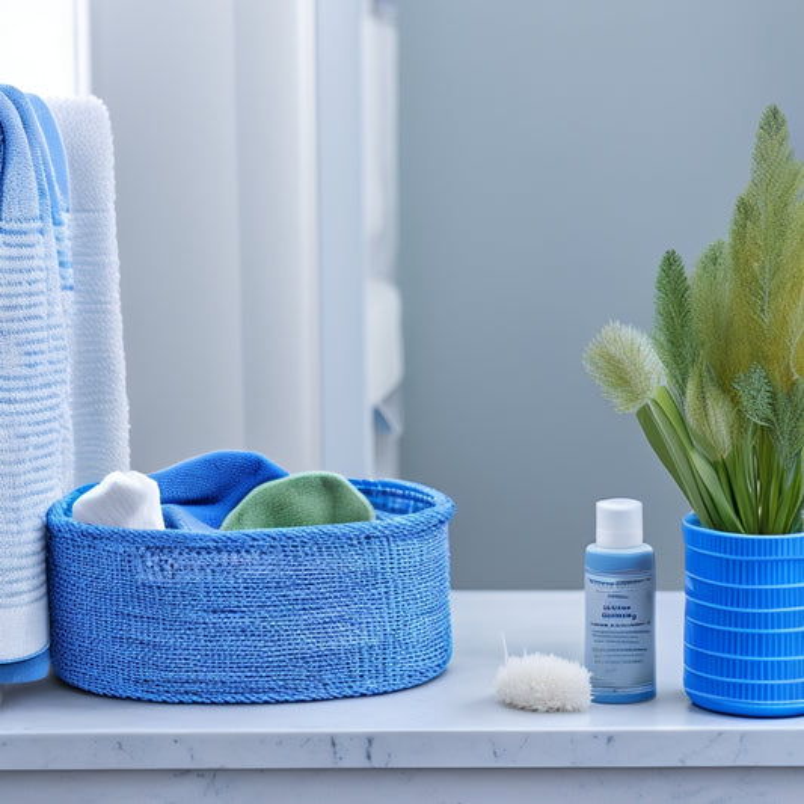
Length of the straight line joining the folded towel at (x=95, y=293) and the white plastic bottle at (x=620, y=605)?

1.5 feet

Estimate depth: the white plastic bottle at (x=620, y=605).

3.8 feet

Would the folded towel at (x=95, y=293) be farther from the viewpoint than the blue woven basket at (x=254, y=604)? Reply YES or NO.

YES

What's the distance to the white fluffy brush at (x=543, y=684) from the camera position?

3.7 feet

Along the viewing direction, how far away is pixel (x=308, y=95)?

5.7 feet

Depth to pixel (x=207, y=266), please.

5.5 feet

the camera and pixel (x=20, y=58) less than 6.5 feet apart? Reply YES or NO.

YES

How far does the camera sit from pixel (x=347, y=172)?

5.8 feet

